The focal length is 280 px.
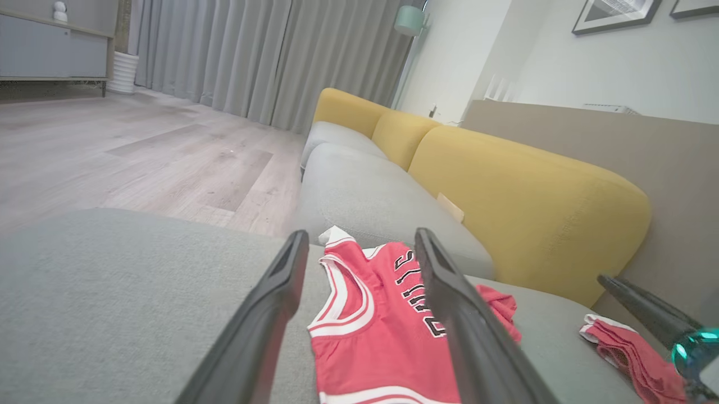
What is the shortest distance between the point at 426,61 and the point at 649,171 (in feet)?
8.23

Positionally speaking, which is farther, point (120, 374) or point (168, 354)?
point (168, 354)

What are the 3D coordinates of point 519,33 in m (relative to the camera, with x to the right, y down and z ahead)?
(1.026, -1.163, 1.710)

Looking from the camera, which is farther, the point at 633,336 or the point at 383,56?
the point at 383,56

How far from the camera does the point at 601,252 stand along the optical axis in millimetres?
721

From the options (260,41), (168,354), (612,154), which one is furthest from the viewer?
(260,41)

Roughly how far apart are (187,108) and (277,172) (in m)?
1.78

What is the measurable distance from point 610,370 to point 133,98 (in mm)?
3603

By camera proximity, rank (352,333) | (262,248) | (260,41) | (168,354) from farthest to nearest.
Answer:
(260,41)
(262,248)
(352,333)
(168,354)

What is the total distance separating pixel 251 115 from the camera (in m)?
3.49

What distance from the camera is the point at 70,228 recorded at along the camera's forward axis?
32.7 cm

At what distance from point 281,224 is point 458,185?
810mm

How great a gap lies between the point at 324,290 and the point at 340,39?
371.0cm

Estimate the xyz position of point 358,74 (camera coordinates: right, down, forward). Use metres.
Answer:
(-0.017, -1.796, 3.499)

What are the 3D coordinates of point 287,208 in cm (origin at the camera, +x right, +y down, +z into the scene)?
(-38.2, -3.2, 145.6)

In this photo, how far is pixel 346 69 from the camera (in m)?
3.45

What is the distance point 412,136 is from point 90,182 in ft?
5.38

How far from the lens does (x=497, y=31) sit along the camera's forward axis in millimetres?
1724

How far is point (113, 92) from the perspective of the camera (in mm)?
2477

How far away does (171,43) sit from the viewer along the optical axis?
119.25 inches

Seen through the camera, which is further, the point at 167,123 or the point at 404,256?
the point at 167,123

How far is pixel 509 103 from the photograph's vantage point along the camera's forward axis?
1.48 m

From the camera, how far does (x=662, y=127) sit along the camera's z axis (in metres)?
0.77
